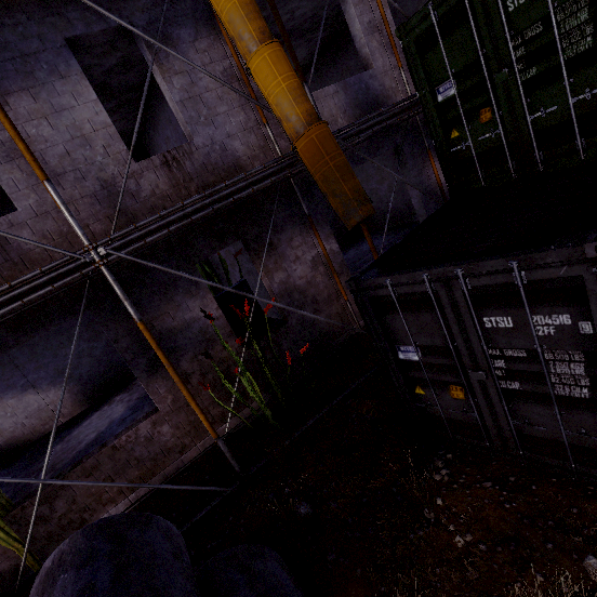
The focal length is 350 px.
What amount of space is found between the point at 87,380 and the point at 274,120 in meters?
11.3

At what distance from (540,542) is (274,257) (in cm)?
585

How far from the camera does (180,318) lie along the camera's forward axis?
6.41 meters

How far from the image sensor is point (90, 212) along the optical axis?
5691 millimetres

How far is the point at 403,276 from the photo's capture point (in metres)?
3.78

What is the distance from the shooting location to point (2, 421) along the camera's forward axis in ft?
36.8

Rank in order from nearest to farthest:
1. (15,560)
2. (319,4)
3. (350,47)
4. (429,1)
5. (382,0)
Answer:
(429,1), (15,560), (382,0), (319,4), (350,47)

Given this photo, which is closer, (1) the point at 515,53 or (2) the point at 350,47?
(1) the point at 515,53

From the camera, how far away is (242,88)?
6952 mm

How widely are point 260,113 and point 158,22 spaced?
7.24ft

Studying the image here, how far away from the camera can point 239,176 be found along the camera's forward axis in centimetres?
513

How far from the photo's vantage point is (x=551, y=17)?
404 centimetres

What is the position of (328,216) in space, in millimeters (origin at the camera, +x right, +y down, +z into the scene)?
(1421, -3996, 17499)

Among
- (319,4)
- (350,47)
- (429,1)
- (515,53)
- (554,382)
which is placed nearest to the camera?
(554,382)

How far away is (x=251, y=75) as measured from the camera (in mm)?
4010

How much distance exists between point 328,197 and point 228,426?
4844 millimetres

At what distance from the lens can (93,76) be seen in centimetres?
802

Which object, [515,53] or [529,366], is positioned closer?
[529,366]

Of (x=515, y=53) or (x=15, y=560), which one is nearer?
(x=515, y=53)

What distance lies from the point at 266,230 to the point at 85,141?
3.44 m

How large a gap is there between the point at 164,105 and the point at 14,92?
209 inches

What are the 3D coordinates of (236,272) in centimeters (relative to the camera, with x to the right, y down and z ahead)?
(-232, -94, 1268)

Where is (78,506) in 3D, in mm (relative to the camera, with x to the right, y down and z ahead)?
(-3803, 3597, 5606)
